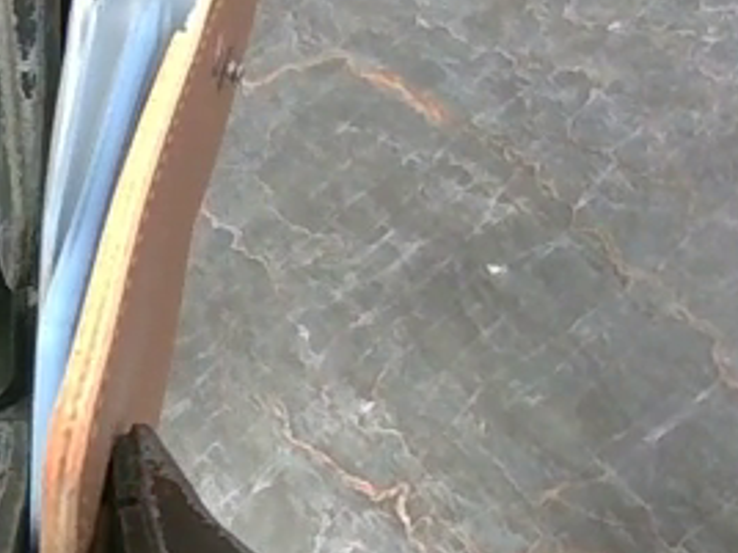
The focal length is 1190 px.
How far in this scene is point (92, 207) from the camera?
13.8 cm

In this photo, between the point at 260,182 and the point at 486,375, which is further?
the point at 260,182

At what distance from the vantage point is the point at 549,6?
0.460 m

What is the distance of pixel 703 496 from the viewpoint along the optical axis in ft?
1.020

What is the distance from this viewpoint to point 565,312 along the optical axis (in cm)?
36.5

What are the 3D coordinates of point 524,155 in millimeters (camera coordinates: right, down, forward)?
(48, -39, 415)

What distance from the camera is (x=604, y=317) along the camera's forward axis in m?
0.358

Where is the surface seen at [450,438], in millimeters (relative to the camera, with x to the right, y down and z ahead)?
(21, 46, 351)

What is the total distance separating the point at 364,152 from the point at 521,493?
0.538ft

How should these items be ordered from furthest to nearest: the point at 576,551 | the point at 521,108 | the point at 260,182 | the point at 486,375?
the point at 260,182 → the point at 521,108 → the point at 486,375 → the point at 576,551

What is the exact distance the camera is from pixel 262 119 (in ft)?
1.619

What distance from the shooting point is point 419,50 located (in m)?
0.478

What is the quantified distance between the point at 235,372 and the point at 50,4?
257 mm

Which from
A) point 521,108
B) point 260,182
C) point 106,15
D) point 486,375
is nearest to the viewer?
point 106,15

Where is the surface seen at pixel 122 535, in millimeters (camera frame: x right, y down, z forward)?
(-24, 25, 113)

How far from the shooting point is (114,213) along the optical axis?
131mm

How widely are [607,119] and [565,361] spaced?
0.310 ft

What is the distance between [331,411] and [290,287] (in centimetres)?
6.1

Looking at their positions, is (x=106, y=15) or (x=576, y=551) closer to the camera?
(x=106, y=15)

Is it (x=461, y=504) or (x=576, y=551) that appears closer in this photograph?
(x=576, y=551)

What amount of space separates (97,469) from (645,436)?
0.756ft

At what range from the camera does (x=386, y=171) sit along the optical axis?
0.440m

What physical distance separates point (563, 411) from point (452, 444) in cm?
3.1
